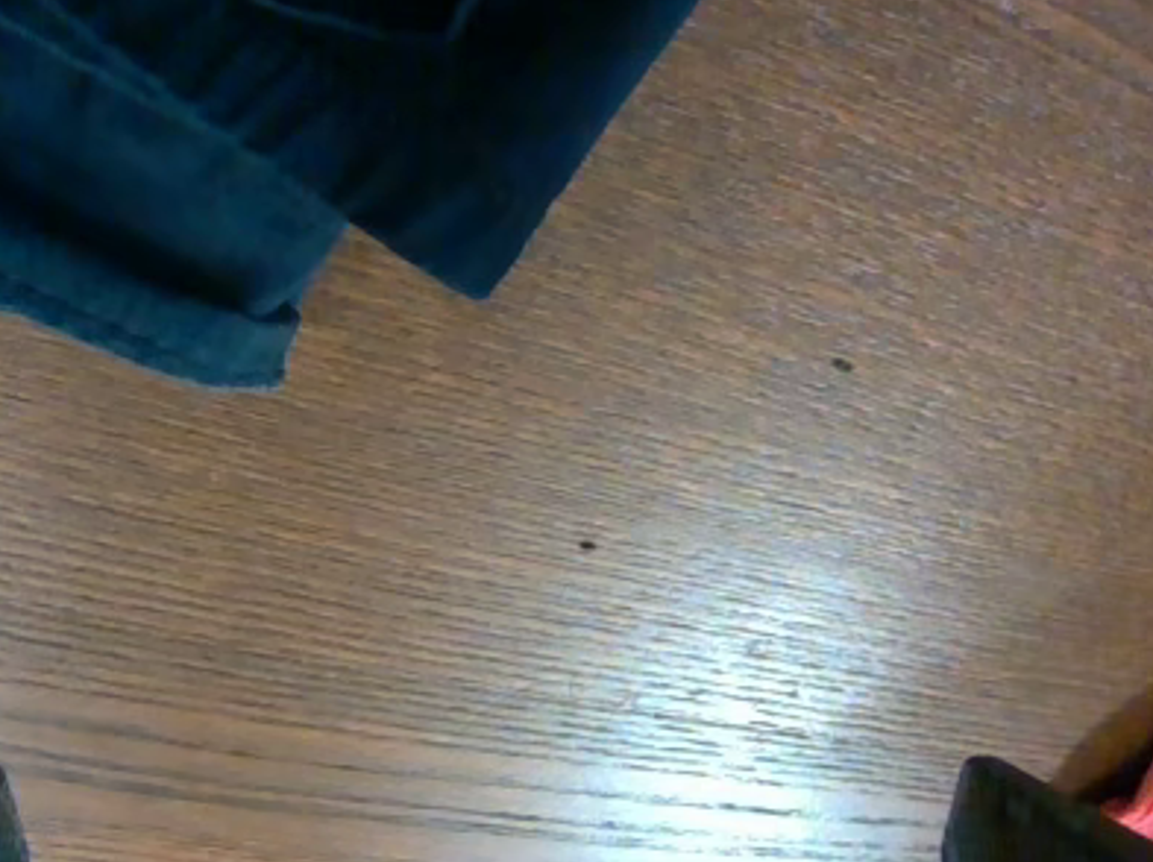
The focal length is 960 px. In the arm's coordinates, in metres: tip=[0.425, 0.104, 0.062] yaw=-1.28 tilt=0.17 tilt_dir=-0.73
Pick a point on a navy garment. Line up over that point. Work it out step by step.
Navy garment: pixel (89, 133)
Where the gripper would land: (428, 526)
Offset right in the image ≈ -0.037 m
Offset up in the image ≈ 0.063 m
Image right, in the arm's axes = (cos(yaw), sin(yaw)) = (cos(-1.28), sin(-1.28)) = (0.287, -0.958)
Image up, in the arm's axes = (-sin(yaw), cos(yaw)) = (0.958, 0.287)
Move = offset right × image right + offset up × image up = -0.037 × (0.287, -0.958) + 0.063 × (0.958, 0.287) = (0.050, 0.054) m
New position = tip + move = (0.425, 0.104) + (0.050, 0.054) = (0.475, 0.158) m
Distance to move = √(0.050² + 0.054²) = 0.074 m
Lined up already (within 0.02 m)? 0.074 ≥ 0.02, so no
